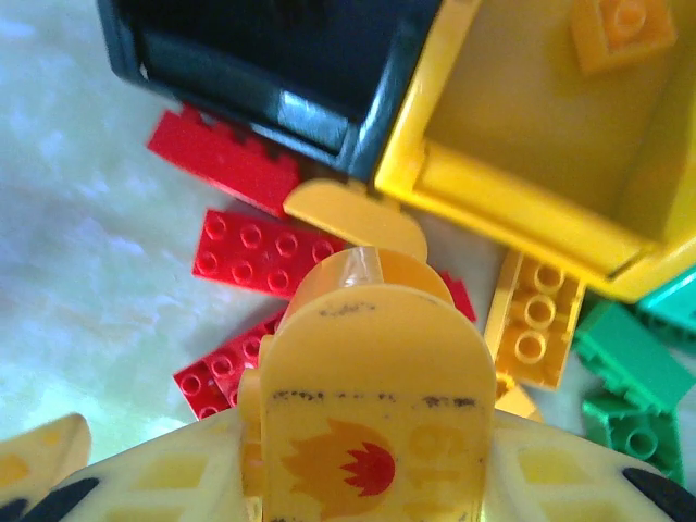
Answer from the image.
If this photo were flipped upside down, would the red lego located at x=231, y=160 appear above the green brick located at x=612, y=343? -> No.
Always grabbing the leftmost remaining item in view, which of the red lego located at x=231, y=160 or the green brick located at x=612, y=343 gets picked second? -> The green brick.
If you're looking at the green brick located at x=612, y=343 in the image and want to look at the red lego located at x=231, y=160 next, which way do you shift your gaze, left or right? -> Left.
